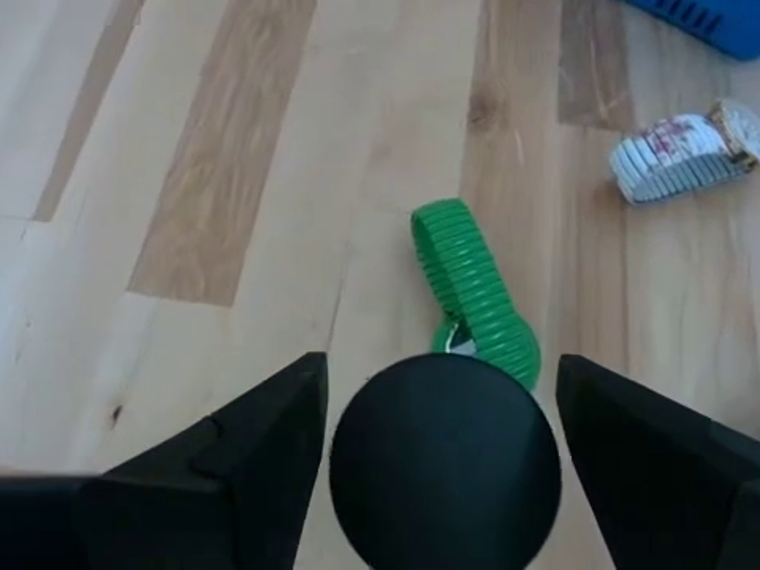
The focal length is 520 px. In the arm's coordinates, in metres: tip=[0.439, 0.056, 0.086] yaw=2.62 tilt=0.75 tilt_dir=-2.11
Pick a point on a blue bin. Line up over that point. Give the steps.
Blue bin: at (744, 26)
Where the gripper would land: (444, 375)
Gap right in the image ≈ 0.161 m
Gap up in the image ≈ 0.188 m
Image right, in the arm's axes = (cos(yaw), sin(yaw)) = (cos(2.62), sin(2.62)) = (-0.867, 0.498)
Image up, in the arm's axes = (-sin(yaw), cos(yaw)) = (-0.498, -0.867)
Move = gap right × image right + gap up × image up = 0.161 × (-0.867, 0.498) + 0.188 × (-0.498, -0.867) = (-0.233, -0.083) m
Target = tip + move = (0.439, 0.056) + (-0.233, -0.083) = (0.206, -0.027) m
Distance to move = √((-0.233)² + (-0.083)²) = 0.247 m
Lined up already (within 0.02 m)? 0.247 ≥ 0.02, so no
